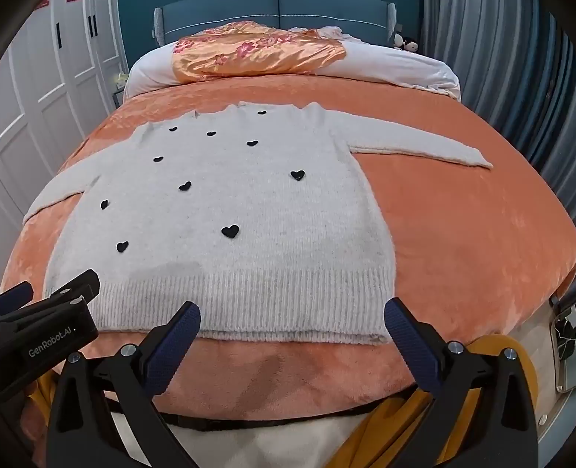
The z-distance from the camera to the surface at 167,191 is 31 cm.
The z-distance from the camera to the surface at 209,133 is 42 cm.
The z-distance from the camera to the surface at 133,291 is 20 cm.
The z-distance from the camera to the surface at 183,409 is 14 cm.
The z-distance from the camera to the surface at 122,272 is 22 cm.
The z-distance from the camera to the surface at 276,99 is 56 cm.
The picture puts the surface at 240,368 at a depth of 17 cm.
Going straight from the surface at 209,133 to the surface at 133,291 covers 35 cm.
